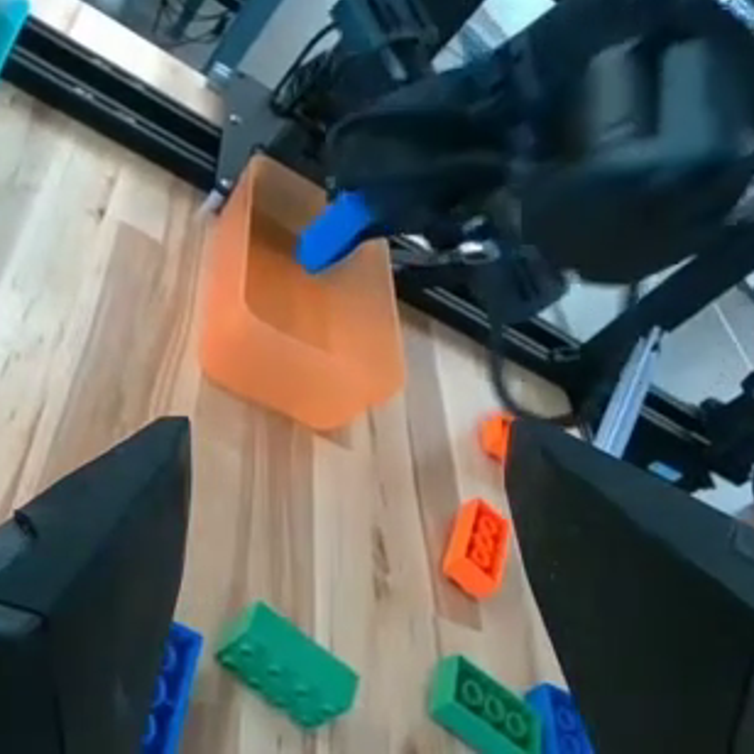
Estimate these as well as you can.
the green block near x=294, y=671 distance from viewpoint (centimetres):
37.3
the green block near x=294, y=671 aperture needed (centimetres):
3.5
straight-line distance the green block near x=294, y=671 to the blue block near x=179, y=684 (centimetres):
5.8
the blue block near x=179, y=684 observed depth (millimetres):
345
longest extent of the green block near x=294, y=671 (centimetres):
6.9
